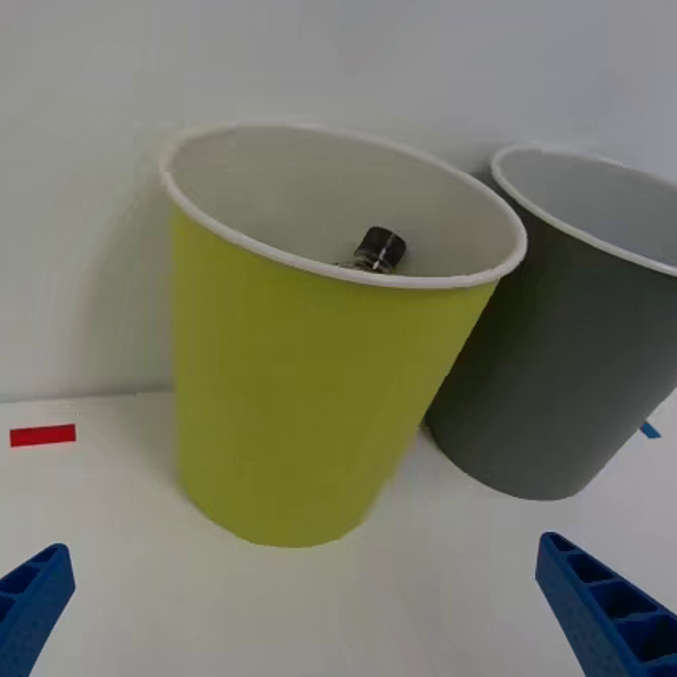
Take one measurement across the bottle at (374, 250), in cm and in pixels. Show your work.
Physical size ≈ 3.0 cm
Edges: (360, 244), (397, 262)
Size in pixels = √((397 - 360)² + (262 - 244)²) = 41 px
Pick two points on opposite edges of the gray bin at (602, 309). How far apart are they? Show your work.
Physical size ≈ 28.0 cm
Edges: (533, 497), (618, 167)
Size in pixels = √((618 - 533)² + (497 - 167)²) = 341 px
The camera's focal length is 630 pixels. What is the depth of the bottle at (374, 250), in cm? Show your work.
Depth = focal length · physical size / size in pixels = 630 · 3.0 / 41 = 46.1 cm
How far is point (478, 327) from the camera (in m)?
0.473
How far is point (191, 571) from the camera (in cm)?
40.8
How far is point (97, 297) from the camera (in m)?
0.457
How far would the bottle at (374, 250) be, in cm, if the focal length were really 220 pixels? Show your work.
Depth = focal length · physical size / size in pixels = 220 · 3.0 / 41 = 16.1 cm
